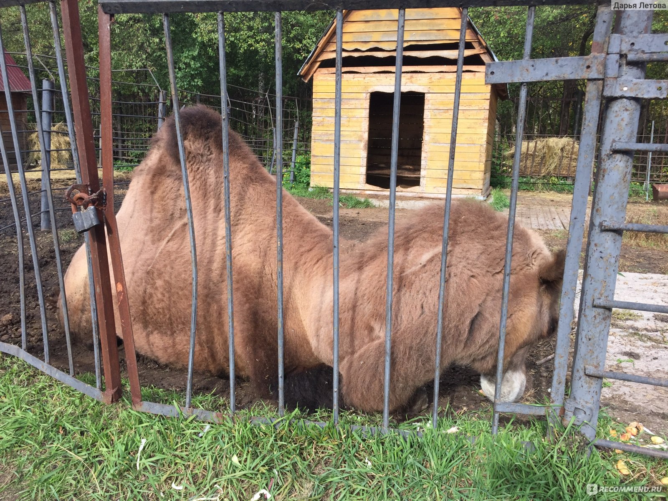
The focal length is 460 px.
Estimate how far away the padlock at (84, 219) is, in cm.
216.4
